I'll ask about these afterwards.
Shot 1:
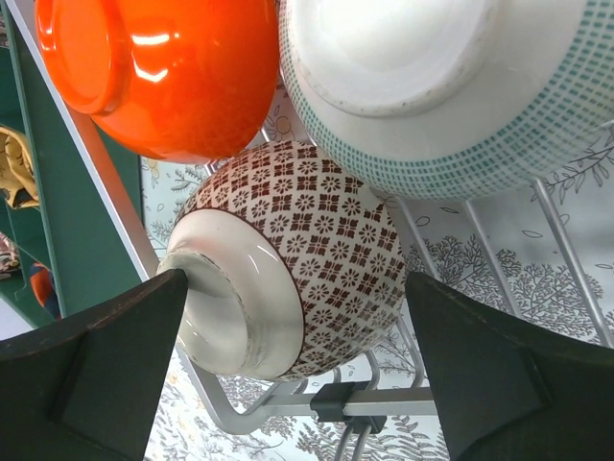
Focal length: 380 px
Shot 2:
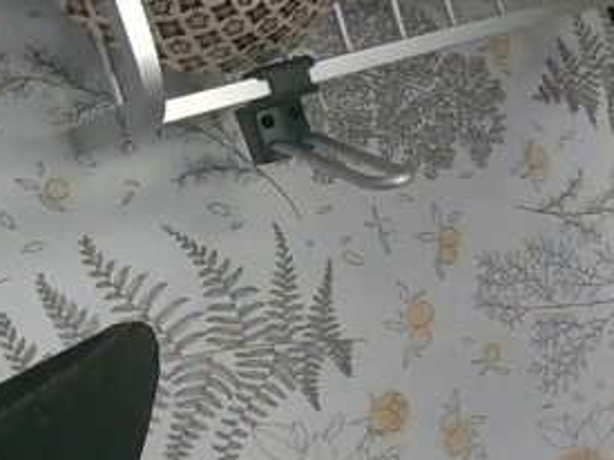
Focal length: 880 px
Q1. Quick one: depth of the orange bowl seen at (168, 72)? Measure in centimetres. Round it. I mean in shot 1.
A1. 14 cm.

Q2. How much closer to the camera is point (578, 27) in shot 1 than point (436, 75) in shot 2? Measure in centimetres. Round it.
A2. 30 cm.

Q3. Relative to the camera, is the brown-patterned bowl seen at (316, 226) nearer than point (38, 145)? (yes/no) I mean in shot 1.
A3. Yes.

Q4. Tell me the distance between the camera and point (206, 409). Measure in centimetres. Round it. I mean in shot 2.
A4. 34 cm.

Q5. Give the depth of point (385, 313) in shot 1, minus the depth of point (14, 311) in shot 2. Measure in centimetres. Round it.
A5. -16 cm.

